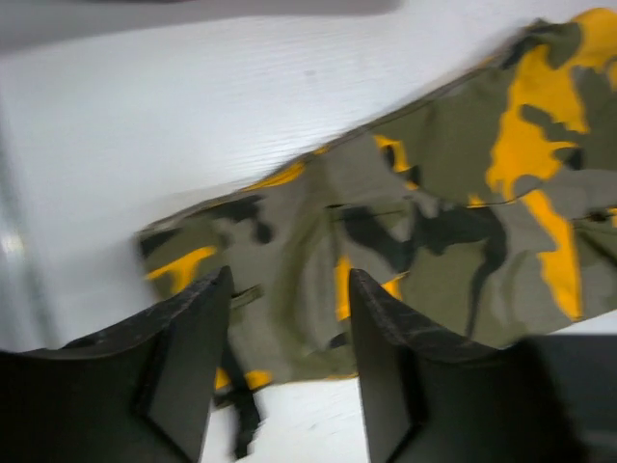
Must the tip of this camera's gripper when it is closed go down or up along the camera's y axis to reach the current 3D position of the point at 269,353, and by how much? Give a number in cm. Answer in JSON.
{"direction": "down", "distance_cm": 6.8}

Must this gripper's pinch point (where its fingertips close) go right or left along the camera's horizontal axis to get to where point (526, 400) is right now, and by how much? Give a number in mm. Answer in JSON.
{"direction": "right", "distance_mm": 26}

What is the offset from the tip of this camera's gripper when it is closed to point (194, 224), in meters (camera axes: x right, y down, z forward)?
(-0.064, -0.024, 0.096)

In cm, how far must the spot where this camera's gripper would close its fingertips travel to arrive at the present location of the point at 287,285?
12.1

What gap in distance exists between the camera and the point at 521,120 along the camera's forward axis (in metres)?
0.327

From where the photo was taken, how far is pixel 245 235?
254 mm

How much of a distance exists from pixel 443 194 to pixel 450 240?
0.037 m

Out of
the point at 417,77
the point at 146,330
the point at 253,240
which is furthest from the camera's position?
the point at 417,77

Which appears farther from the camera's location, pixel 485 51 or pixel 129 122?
pixel 485 51

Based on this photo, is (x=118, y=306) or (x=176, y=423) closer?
(x=176, y=423)

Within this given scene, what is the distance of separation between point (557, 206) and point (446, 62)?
16.0cm

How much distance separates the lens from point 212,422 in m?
0.287

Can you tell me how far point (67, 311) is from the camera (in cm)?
26.2

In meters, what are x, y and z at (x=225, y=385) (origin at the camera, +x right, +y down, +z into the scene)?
(-0.054, 0.107, 0.270)

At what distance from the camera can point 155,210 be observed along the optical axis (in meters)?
0.272

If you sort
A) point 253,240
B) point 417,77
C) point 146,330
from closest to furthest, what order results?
1. point 146,330
2. point 253,240
3. point 417,77

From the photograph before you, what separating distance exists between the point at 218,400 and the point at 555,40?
38.7 cm

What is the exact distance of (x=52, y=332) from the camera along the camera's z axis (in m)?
0.260

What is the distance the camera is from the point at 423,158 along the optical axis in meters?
0.297

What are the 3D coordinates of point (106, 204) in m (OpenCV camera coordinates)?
(-0.137, -0.022, 0.265)

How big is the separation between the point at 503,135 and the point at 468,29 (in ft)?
0.322

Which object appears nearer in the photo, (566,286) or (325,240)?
(325,240)

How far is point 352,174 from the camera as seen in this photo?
0.278m

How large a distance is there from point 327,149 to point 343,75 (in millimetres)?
66

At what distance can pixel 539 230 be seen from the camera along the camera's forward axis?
1.055 feet

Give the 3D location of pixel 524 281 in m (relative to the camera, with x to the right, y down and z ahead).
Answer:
(0.191, 0.039, 0.320)

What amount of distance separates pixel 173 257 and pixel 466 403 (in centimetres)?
21.8
